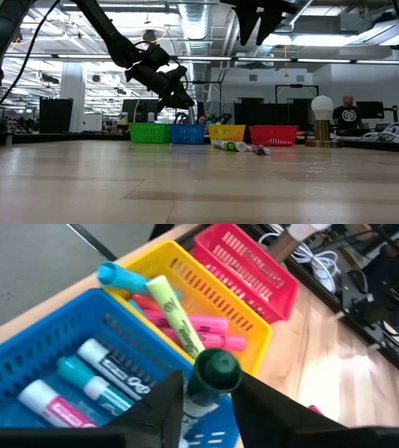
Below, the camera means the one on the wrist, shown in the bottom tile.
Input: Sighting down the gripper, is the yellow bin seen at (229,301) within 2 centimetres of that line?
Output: Nope
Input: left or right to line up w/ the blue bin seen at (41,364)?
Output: left
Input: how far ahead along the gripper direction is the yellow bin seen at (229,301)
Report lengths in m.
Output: 0.164
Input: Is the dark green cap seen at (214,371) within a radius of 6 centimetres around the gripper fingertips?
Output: Yep
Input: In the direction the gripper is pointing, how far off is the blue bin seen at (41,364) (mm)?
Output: 54
